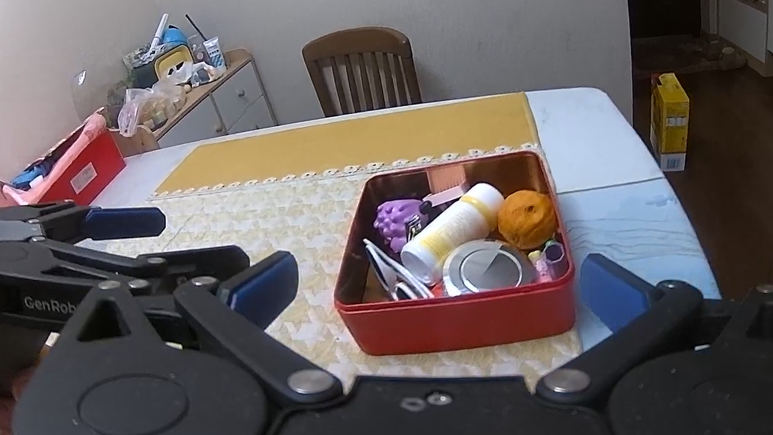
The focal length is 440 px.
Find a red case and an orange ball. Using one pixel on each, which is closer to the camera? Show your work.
Red case: at (535, 311), depth ≈ 29.8 cm
Orange ball: at (525, 216), depth ≈ 36.9 cm
Comparison: 29.8 < 36.9
Closer to the camera: red case
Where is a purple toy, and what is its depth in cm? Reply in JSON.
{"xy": [392, 213], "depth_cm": 41.2}
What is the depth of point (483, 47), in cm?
138.1
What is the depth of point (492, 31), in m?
1.35
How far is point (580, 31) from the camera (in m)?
1.33
